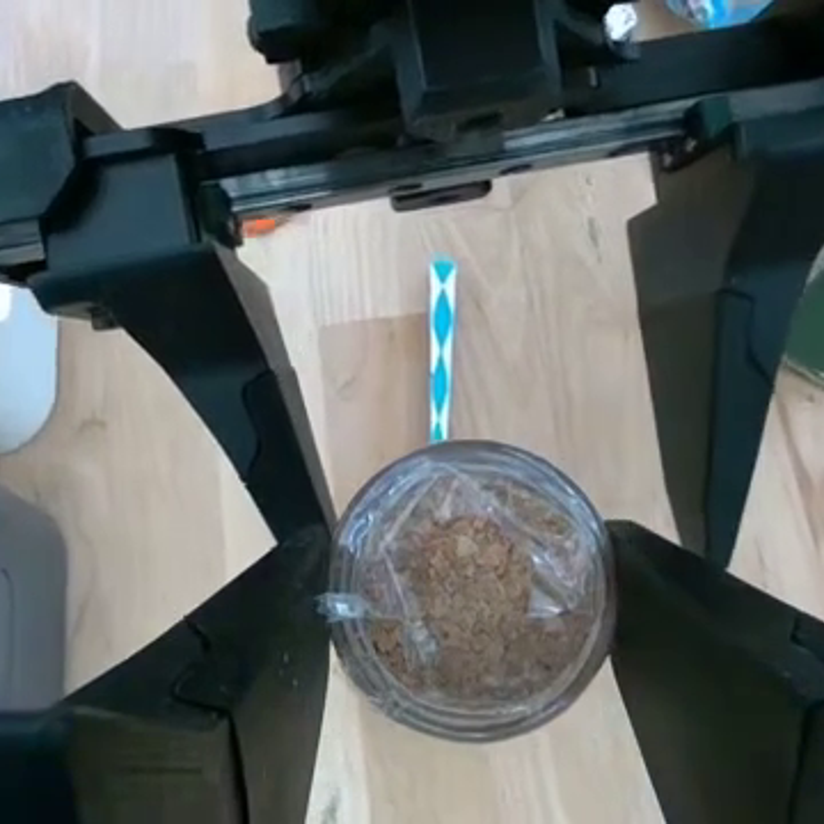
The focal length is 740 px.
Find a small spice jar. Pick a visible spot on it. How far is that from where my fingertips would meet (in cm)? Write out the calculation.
Where the fingertips would meet: at (459, 549), depth ≈ 11.0 cm
Small spice jar: at (468, 605), depth ≈ 9.7 cm
Ahead = object depth - fingertip depth = 9.7 - 11.0 = -1.3 cm
Right of the fingertips ≈ 0.0 cm
Down from the fingertips ≈ 0.5 cm
Straight-line distance = sqrt(ahead^2 + right^2 + down^2) = sqrt((-1.3)^2 + 0.0^2 + 0.5^2) = 1.4 cm
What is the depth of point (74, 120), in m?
0.107
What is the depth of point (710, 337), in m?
0.126
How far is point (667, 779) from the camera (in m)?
0.084
